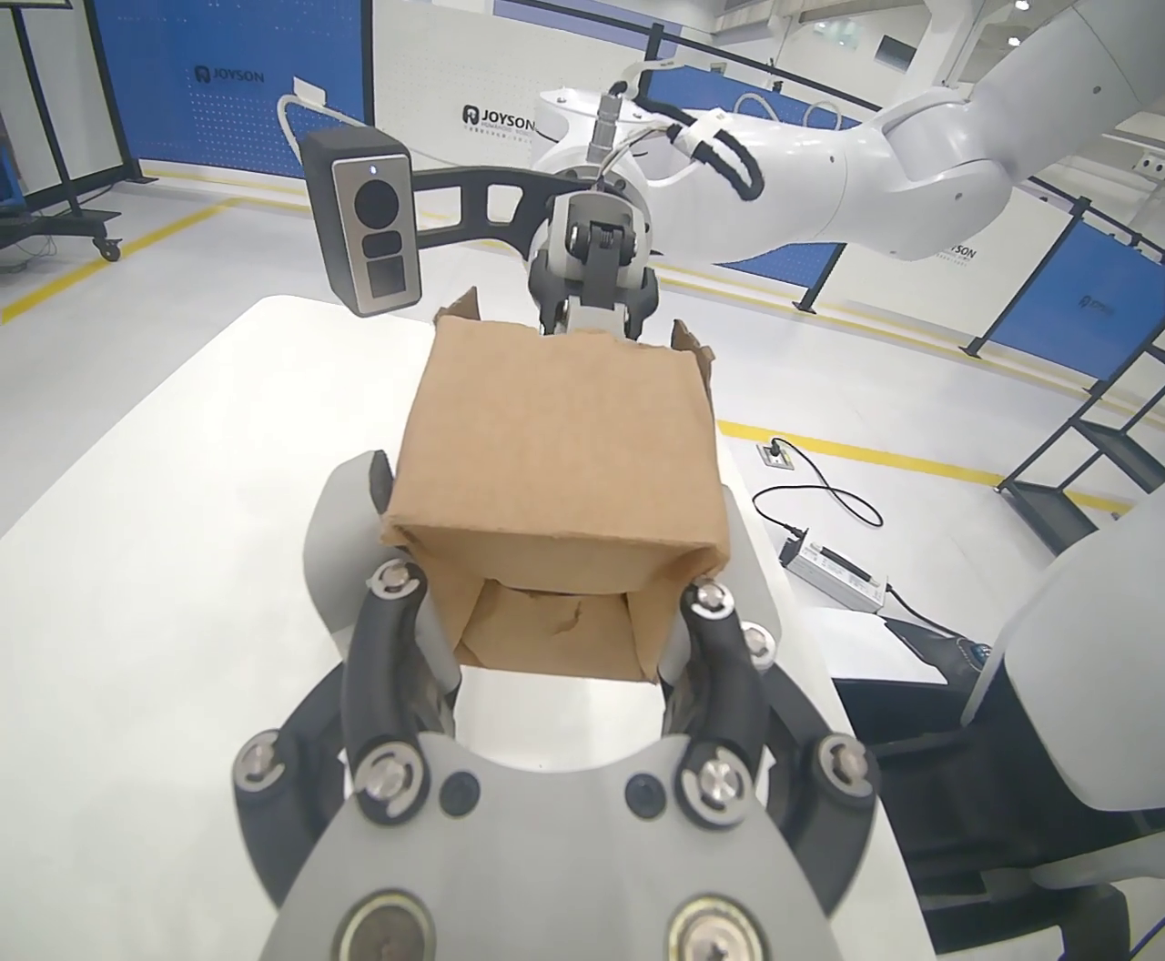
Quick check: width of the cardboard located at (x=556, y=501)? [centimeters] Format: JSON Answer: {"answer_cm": 7.3}
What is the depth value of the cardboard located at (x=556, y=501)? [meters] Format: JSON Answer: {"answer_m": 0.094}
